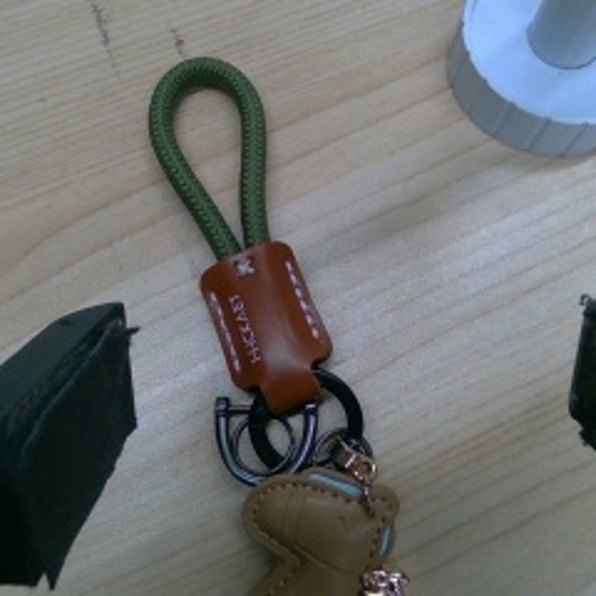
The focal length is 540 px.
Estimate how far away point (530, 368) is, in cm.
13.6
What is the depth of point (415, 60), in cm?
16.1
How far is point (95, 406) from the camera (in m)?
0.081
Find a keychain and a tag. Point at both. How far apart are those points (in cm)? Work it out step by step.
Keychain: pixel (321, 512), depth ≈ 11.8 cm
Tag: pixel (269, 326), depth ≈ 12.9 cm
Difference across the image ≈ 4.2 cm
Depth difference = 12.9 − 11.8 = 1.1 cm
Total distance = √(difference across the image² + depth difference²) = √(4.2² + 1.1²) = 4.3 cm
